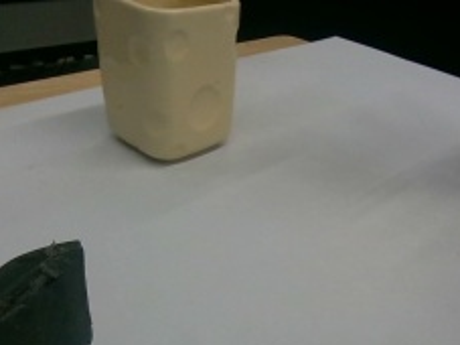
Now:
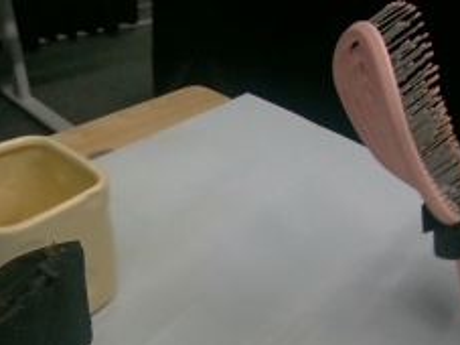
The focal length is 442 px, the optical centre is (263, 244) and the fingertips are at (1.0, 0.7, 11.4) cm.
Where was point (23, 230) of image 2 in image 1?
[175, 14]
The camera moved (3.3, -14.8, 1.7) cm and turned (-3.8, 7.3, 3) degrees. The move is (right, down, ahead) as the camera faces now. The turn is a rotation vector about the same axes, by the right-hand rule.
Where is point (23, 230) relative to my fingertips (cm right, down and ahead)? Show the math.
In image 1: (175, 14)
Lens distortion: small
Without the rotation = (175, 14) rotated by (3.8, -7.3, -3) degrees = (96, -27)
Parallax in y = -27 - 230 = -257 px
Pixels from centre = -27 - 244 = -271 px
Depth = (focal length * move down - pixels from centre * move ahead) / parallax = (442 * (-14.8) - (-271) * 1.7) / (-257) = (-6541.6 - (-460.7)) / (-257) = -6080.9 / (-257) = 23.7 cm
Right of the camera = (x - centre x) * depth / focal length = (23 - 263) * 23.7 / 442 = -12.9 cm
Down from the camera = (y - centre y) * depth / focal length = (230 - 244) * 23.7 / 442 = -0.8 cm
Offset = (right, down, depth) - fingertips = (-12.9, -0.8, 23.7) - (1.0, 0.7, 11.4) = (-13.9, -1.5, 12.3) cm
If I closed now, would that point be between the fingertips? no
